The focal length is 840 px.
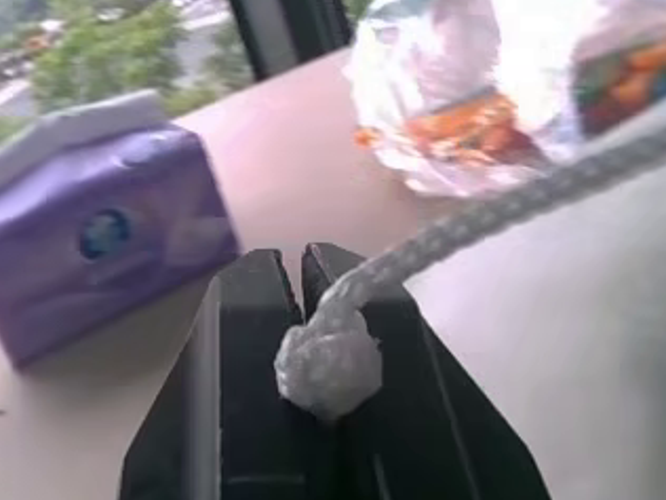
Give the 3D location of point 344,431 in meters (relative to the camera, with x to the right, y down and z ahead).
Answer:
(0.001, 0.014, 0.065)

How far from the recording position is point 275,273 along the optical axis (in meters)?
0.079

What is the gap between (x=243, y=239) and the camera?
46.4 centimetres

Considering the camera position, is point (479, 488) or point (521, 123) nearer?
point (479, 488)

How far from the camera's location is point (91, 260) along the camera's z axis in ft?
1.344

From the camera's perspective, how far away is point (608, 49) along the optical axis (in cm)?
38.3

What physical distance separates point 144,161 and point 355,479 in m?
0.359

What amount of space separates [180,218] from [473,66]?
0.169m

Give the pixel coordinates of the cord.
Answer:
(555, 180)

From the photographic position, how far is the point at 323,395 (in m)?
0.065

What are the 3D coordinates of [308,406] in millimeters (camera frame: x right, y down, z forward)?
(-2, 12, 65)

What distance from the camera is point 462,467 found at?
0.208ft

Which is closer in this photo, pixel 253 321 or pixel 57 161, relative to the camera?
pixel 253 321

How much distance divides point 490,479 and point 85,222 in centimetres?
36.4

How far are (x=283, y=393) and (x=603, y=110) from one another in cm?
34.8

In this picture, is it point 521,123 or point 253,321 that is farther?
point 521,123

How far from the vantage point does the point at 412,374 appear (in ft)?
0.221

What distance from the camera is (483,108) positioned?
0.427 metres
